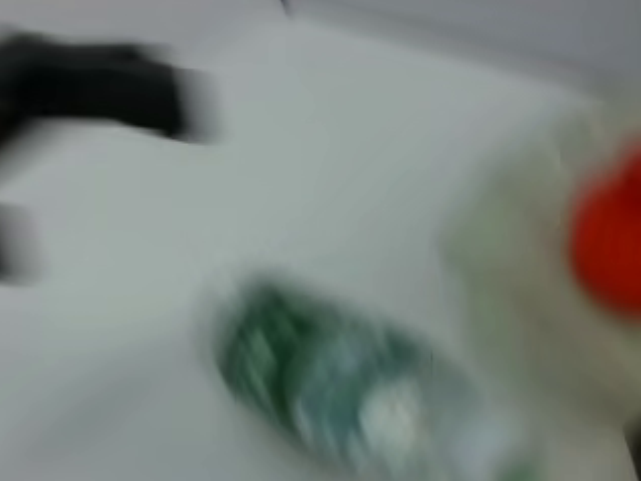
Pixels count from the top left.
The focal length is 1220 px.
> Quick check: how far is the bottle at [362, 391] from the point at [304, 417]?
around 3.0cm
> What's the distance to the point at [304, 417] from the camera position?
around 47.2cm
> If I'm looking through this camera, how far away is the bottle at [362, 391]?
around 45.5cm
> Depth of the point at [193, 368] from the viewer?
around 59.6cm
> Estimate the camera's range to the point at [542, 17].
around 69.5cm
